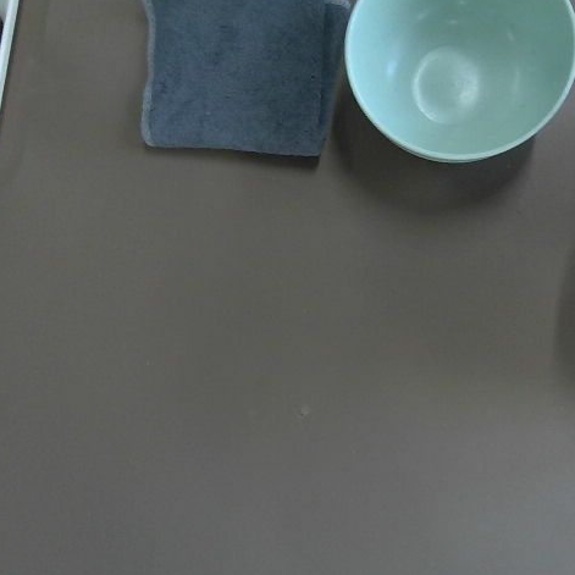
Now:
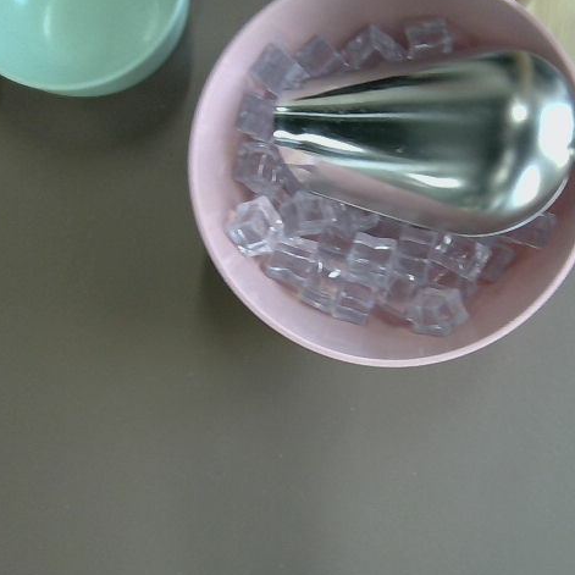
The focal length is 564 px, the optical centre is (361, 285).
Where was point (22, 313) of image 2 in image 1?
[386, 370]
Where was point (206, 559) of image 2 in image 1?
out of view
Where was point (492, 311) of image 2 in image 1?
out of view
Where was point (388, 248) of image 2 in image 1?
out of view
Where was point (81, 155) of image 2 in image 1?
[435, 214]
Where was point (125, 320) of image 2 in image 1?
[487, 375]
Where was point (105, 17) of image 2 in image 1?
[455, 80]
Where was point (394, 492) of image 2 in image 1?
out of view
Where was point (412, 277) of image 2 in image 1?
out of view
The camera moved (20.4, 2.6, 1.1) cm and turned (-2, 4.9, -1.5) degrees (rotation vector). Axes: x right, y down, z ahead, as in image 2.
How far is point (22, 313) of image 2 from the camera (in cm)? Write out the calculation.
In image 1: (386, 370)
Lens distortion: small
Without the rotation = (386, 370) rotated by (2, -4.9, 1.5) degrees = (336, 350)
Shift in x = 336 - 22 = 314 px
Pixels from centre = 336 - 361 = -25 px
Depth = (focal length · move right - pixels from centre · move ahead) / shift = (564 · 20.4 - (-25) · 1.1) / 314 = (11505.6 - (-27.5)) / 314 = 11533.1 / 314 = 36.7 cm
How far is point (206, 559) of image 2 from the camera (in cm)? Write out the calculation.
In image 1: out of view, so can't triangulate
Estimated depth ≈ 36.5 cm
